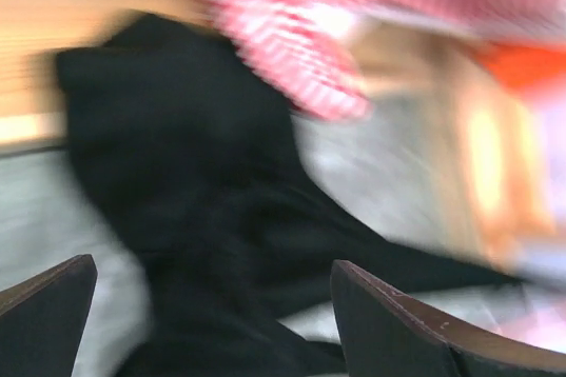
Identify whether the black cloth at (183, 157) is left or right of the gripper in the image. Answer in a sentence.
For alignment with the black cloth at (183, 157), the direction of travel is left.
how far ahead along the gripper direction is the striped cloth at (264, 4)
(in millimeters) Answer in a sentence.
Along the tool axis, the striped cloth at (264, 4) sits beyond the tool tip by 210 millimeters.
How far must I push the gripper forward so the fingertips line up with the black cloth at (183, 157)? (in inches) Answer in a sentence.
Only counting the approach direction, the black cloth at (183, 157) is forward of the fingertip plane by 5.6 inches.
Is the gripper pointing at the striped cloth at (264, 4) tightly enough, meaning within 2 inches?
yep
